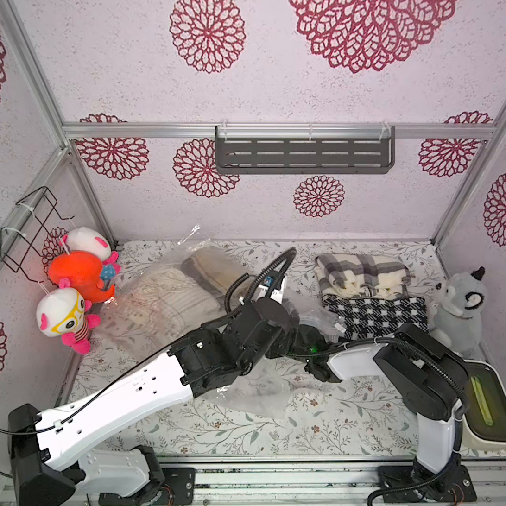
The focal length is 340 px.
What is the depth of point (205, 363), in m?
0.466
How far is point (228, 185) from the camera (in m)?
1.104
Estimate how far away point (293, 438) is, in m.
0.823
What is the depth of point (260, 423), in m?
0.845
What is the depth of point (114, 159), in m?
1.026
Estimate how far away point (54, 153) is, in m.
0.939
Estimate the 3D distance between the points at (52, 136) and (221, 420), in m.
0.869
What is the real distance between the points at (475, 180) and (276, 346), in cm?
87.1
